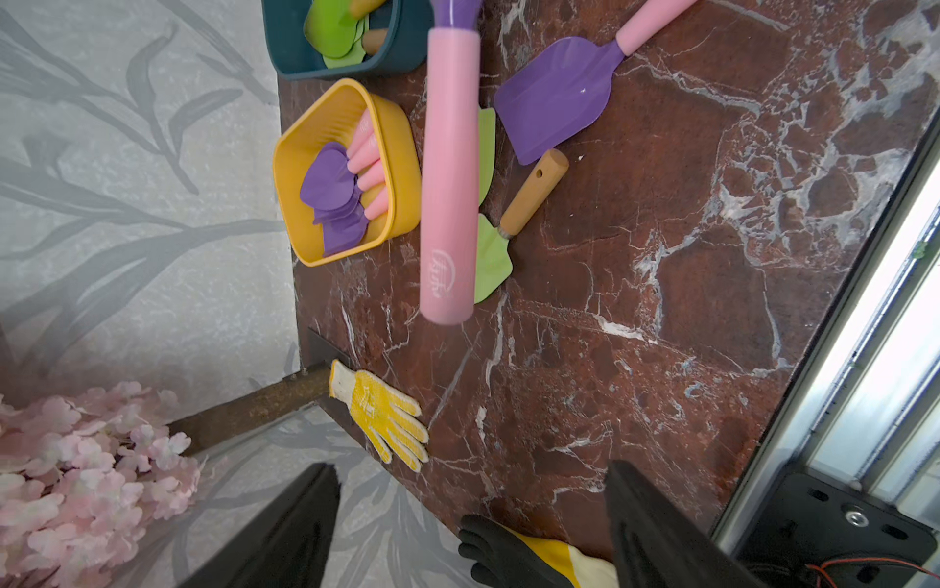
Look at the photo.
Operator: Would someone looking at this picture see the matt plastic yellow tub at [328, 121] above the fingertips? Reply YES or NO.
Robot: YES.
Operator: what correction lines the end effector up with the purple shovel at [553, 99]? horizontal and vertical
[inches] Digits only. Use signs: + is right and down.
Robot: [3, -4]
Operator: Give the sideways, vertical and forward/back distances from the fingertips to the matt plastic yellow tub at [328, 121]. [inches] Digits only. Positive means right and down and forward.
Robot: [-7, -3, 15]
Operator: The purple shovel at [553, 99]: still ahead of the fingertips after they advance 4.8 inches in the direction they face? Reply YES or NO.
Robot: YES.
